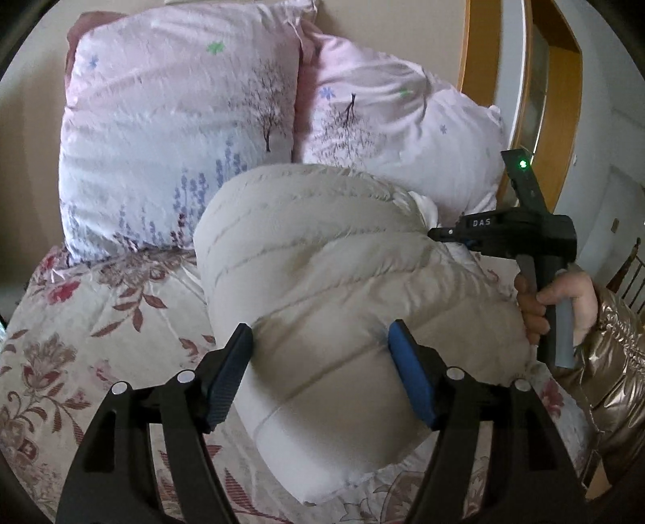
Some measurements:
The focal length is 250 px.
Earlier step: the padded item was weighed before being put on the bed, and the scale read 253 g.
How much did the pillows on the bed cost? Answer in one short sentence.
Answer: I can't tell the price of the pillows from the photo.
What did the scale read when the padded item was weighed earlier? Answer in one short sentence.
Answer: The scale read 253 g.
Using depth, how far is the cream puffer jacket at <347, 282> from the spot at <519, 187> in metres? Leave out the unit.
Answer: 0.170
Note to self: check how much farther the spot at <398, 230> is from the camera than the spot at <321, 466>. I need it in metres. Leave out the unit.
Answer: 0.122
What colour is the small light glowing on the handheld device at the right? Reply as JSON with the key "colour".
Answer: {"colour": "green"}
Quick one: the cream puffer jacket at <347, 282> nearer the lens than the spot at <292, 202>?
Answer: Yep.
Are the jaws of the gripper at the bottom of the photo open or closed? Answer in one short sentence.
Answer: The gripper's jaws are open.
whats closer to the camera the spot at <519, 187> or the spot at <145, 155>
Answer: spot at <519, 187>
